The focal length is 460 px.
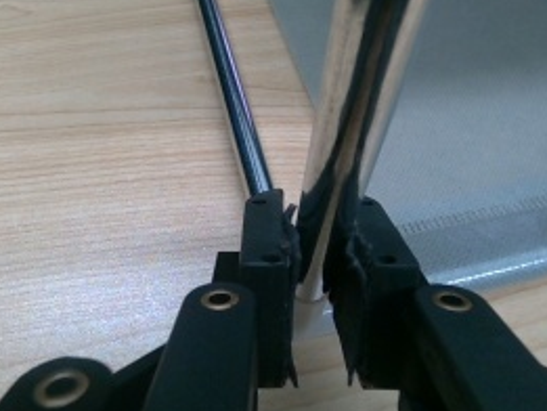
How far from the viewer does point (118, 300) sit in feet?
0.410

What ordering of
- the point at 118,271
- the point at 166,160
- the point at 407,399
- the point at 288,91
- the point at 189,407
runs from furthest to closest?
the point at 288,91 > the point at 166,160 > the point at 118,271 > the point at 407,399 > the point at 189,407

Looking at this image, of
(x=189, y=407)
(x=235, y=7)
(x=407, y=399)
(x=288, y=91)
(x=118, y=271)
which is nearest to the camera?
(x=189, y=407)

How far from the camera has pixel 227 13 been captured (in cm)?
20.1

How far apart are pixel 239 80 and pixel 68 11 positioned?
0.285ft

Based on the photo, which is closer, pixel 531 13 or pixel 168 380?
pixel 168 380

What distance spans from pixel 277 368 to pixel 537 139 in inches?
5.66

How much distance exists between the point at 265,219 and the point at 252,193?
0.055 meters

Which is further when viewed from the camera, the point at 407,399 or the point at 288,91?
the point at 288,91

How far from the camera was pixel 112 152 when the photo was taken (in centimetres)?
15.4

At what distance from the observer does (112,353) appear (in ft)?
0.383

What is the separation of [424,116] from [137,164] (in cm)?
10.7

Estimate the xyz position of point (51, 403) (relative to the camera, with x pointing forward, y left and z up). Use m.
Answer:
(0.053, 0.026, -0.024)

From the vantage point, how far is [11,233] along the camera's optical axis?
0.134m

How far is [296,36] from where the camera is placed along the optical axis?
0.639 ft

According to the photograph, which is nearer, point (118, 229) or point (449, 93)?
point (118, 229)

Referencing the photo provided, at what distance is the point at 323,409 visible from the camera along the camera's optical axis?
0.371ft

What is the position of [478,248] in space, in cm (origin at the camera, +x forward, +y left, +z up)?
(14.3, -6.4, -1.3)

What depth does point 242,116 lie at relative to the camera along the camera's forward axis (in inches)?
6.50

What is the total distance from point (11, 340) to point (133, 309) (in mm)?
32

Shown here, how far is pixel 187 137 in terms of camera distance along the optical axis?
0.159 meters

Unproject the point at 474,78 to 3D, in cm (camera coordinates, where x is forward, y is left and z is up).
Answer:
(18.7, -8.2, 5.2)

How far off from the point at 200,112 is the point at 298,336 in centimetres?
9.6
